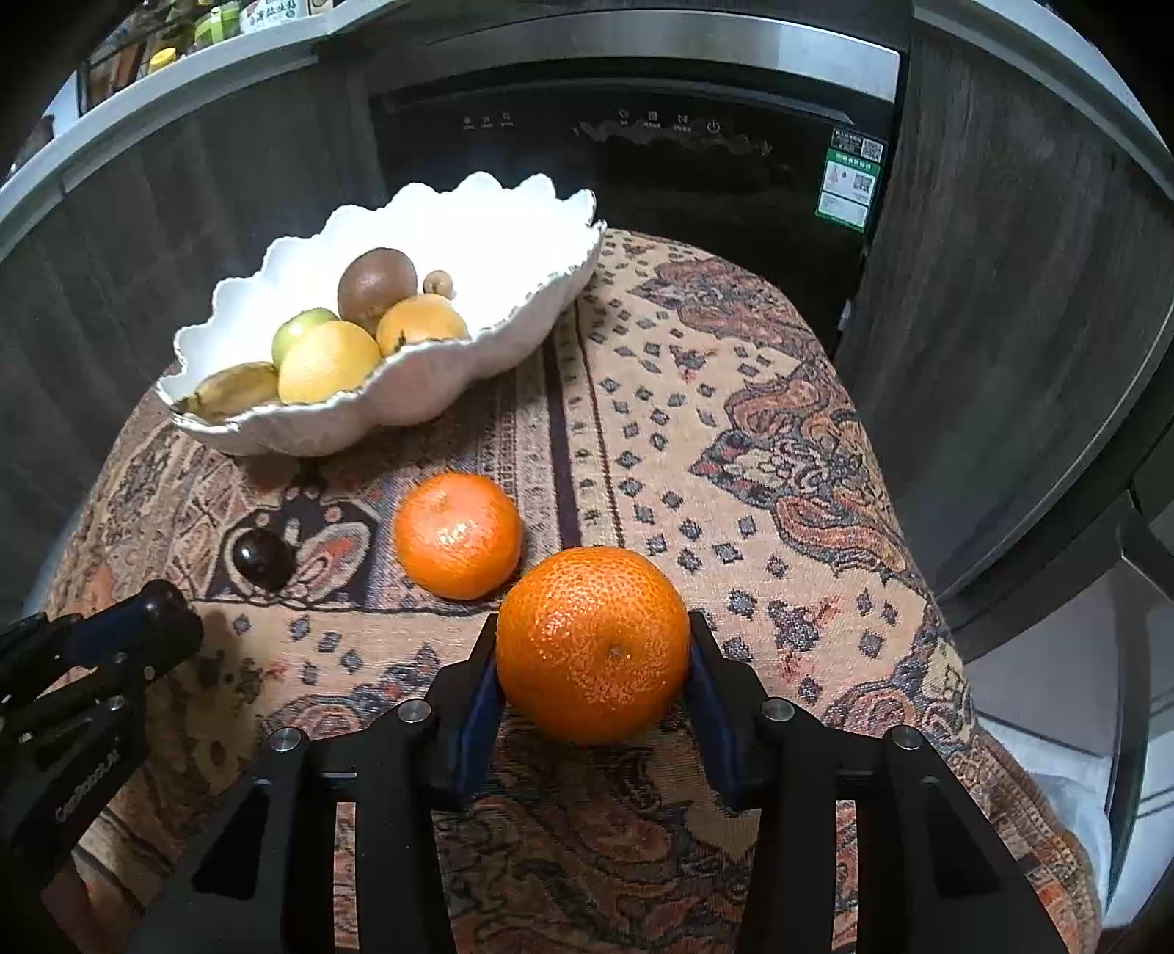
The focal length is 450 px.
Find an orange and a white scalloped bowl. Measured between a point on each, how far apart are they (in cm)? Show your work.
Orange: at (593, 630), depth ≈ 9.0 cm
White scalloped bowl: at (519, 253), depth ≈ 27.5 cm
Offset in the image plane ≈ 20.5 cm
Depth offset = 27.5 - 9.0 = 18.5 cm
Distance = √(offset in the image plane² + depth offset²) = √(20.5² + 18.5²) = 27.6 cm
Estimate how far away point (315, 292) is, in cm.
27.7
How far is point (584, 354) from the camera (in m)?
0.24
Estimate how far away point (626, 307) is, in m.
0.27
